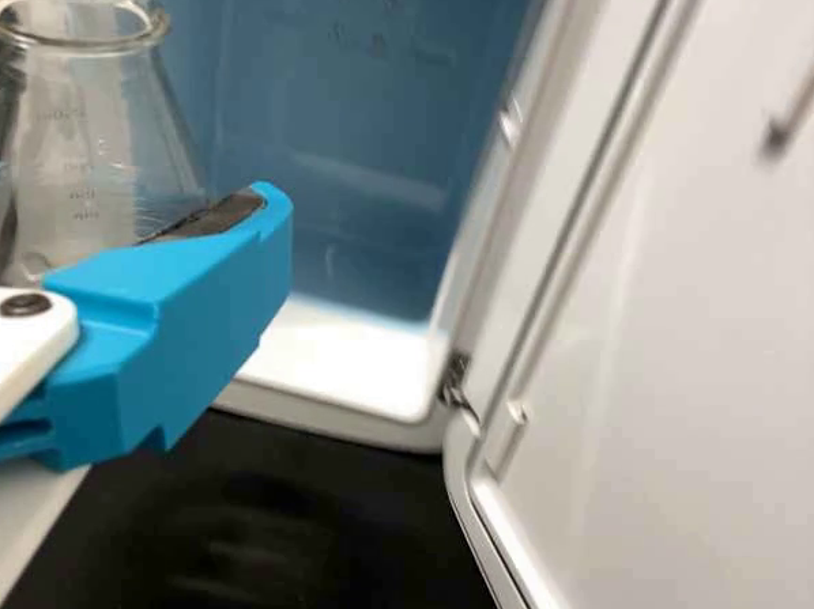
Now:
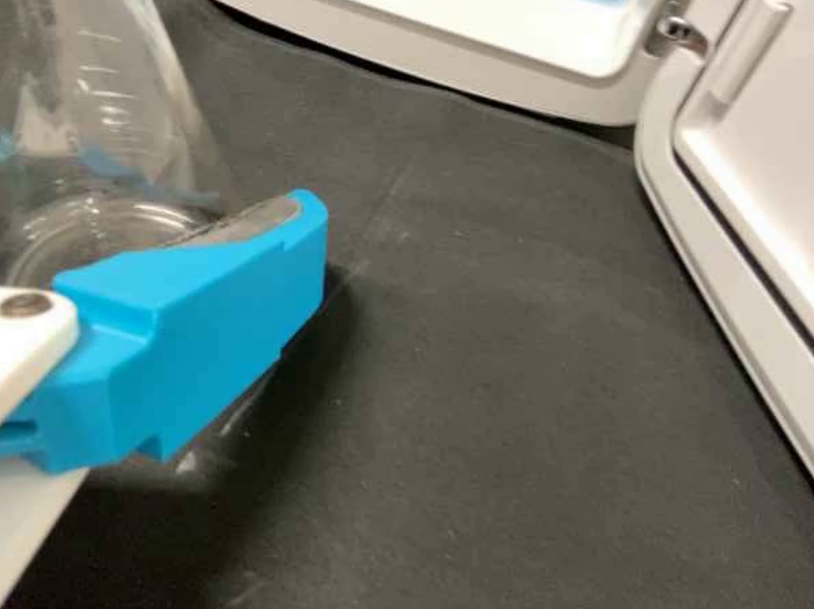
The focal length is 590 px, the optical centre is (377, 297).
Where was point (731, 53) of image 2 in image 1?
[494, 438]
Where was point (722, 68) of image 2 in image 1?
[491, 446]
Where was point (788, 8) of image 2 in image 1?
[524, 421]
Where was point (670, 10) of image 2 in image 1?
[451, 380]
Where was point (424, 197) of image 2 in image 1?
[276, 566]
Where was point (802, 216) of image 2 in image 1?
[562, 585]
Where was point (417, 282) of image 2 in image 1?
out of view
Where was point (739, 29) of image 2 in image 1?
[496, 422]
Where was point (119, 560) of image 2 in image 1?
out of view
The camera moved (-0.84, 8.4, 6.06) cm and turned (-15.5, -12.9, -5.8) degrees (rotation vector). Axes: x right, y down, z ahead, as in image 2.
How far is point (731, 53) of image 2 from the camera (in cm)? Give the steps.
Same point in image 1: (494, 438)
Lens distortion: small
Without the rotation = (494, 438) rotated by (15.5, 12.9, 5.8) degrees = (628, 298)
Parallax in y = 298 - 53 = 245 px
Pixels from centre = 298 - 297 = 1 px
Depth = (focal length * move down - pixels from centre * move ahead) / parallax = (590 * 8.4 - 1 * 6.06) / 245 = (4956 - 6.06) / 245 = 4949.94 / 245 = 20.2 cm
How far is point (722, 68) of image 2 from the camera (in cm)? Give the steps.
Same point in image 1: (491, 446)
Lens distortion: small
Without the rotation = (491, 446) rotated by (15.5, 12.9, 5.8) degrees = (623, 305)
Parallax in y = 305 - 68 = 237 px
Pixels from centre = 305 - 297 = 8 px
Depth = (focal length * move down - pixels from centre * move ahead) / parallax = (590 * 8.4 - 8 * 6.06) / 237 = (4956 - 48.48) / 237 = 4907.52 / 237 = 20.7 cm
